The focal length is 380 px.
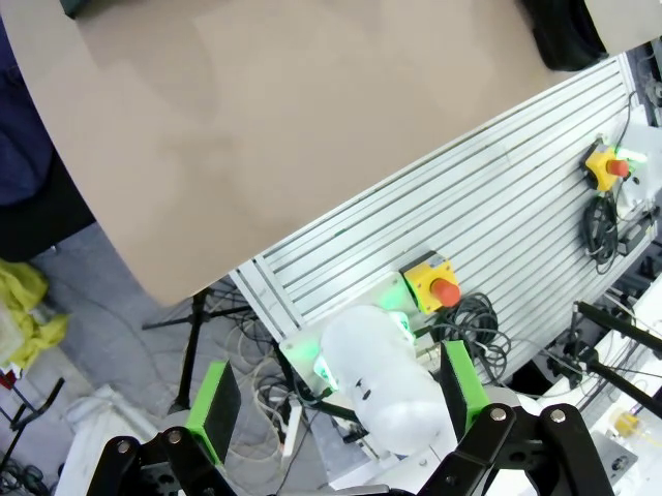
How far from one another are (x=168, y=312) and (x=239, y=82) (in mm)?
1191

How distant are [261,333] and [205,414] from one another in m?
1.398

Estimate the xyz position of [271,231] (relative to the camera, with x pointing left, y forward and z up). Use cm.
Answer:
(7.3, 42.8, 2.7)

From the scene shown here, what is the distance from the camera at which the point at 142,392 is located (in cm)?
141.3

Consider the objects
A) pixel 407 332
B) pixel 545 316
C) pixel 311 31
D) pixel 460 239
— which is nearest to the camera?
pixel 311 31

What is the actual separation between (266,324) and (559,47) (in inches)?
24.86

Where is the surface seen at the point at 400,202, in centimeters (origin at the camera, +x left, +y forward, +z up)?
(-11.0, 61.3, 8.9)

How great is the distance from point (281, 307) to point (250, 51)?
15.70 inches

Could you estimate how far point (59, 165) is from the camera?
2.362 ft

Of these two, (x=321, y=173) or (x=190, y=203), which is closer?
(x=190, y=203)

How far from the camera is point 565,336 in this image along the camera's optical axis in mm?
842

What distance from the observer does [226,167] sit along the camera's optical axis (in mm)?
393

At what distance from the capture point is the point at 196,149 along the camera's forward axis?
1.240 feet

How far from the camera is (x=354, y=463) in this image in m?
0.777

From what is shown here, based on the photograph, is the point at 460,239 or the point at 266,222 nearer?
the point at 266,222

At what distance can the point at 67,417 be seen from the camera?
1.323 metres

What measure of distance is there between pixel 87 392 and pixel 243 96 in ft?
5.262

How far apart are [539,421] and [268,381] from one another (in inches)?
61.93

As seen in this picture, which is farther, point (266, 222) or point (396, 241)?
point (396, 241)

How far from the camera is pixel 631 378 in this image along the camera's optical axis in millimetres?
780

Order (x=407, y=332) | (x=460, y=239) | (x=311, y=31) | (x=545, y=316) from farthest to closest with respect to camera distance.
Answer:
1. (x=545, y=316)
2. (x=460, y=239)
3. (x=407, y=332)
4. (x=311, y=31)

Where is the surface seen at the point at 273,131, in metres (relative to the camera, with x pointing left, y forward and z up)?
(0.067, 0.395, 0.136)

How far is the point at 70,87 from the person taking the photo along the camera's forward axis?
0.313 meters
